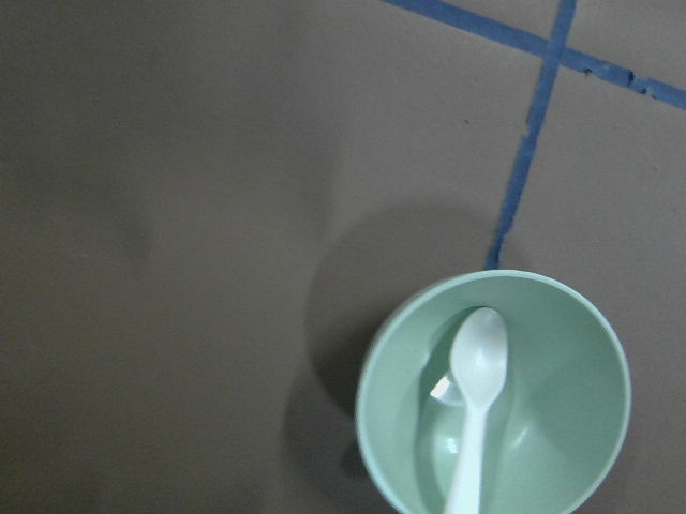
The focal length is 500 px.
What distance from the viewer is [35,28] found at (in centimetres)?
23.7

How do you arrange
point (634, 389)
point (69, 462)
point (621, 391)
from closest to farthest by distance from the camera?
point (621, 391), point (69, 462), point (634, 389)

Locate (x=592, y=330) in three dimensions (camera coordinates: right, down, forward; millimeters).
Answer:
(121, 34, 242)

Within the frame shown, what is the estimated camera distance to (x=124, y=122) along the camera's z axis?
0.248 m

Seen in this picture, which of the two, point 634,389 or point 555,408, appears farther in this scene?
point 634,389

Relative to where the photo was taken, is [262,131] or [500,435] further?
[500,435]

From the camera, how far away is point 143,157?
25.2 centimetres

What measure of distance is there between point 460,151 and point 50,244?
0.218 m

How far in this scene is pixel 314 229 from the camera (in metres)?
0.267

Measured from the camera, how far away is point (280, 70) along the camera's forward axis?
0.835ft

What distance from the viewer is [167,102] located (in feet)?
0.819

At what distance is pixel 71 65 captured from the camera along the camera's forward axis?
242 millimetres

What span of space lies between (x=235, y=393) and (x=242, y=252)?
7.8cm

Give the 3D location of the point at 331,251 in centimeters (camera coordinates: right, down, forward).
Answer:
(-0.6, -0.5, 27.0)

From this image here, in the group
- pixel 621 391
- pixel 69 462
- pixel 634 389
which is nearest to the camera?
pixel 621 391

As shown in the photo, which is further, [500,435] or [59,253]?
[500,435]

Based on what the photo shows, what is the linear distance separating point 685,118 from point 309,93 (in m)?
0.217

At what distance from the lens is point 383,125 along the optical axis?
26.5 centimetres

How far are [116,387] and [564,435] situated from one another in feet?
0.782

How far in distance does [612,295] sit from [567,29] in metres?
0.153

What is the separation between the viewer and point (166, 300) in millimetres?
262

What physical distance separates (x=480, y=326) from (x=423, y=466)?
81 mm

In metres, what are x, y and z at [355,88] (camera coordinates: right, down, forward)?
(0.006, -0.090, 0.260)
